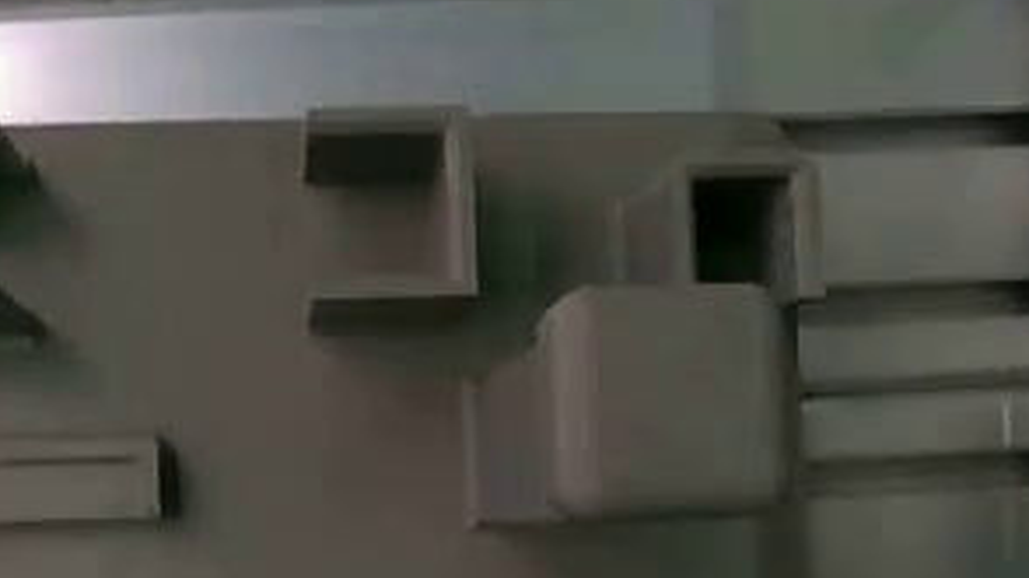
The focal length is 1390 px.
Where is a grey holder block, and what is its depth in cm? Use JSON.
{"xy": [645, 411], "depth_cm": 16.9}
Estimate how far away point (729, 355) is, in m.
0.170
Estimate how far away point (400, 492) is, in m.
0.306
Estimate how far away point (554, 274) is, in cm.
31.0
